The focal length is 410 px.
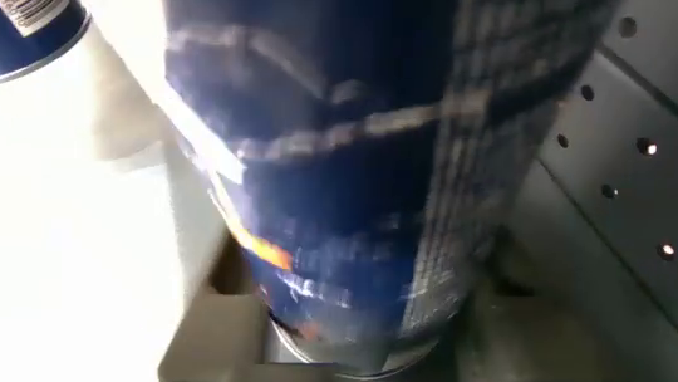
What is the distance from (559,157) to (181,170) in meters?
0.173

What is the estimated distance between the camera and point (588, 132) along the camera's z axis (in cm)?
13.9

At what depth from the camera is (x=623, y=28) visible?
0.372 feet

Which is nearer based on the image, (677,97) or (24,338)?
(677,97)

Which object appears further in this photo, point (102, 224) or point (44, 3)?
point (102, 224)

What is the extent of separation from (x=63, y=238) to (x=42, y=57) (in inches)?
3.33

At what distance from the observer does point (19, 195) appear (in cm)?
20.2

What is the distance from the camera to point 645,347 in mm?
137

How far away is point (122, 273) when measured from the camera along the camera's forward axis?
17.9cm

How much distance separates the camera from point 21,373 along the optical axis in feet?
0.517

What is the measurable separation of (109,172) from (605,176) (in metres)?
0.219

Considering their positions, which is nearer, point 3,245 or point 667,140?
point 667,140

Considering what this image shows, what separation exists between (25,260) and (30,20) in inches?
4.20

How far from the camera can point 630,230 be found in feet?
0.447

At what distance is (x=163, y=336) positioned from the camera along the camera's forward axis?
0.163m

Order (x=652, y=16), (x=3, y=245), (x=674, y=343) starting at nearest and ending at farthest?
1. (x=652, y=16)
2. (x=674, y=343)
3. (x=3, y=245)

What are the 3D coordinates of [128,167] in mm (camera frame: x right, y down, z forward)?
(-109, -12, 209)

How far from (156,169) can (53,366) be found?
97 millimetres

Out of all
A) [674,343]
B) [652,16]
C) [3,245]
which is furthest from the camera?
[3,245]

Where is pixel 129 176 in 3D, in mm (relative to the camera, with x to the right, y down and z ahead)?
(-107, -8, 207)

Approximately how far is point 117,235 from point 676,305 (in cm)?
21.8

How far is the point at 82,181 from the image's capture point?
20.6cm

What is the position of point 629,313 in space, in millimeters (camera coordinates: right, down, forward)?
(99, 42, 142)
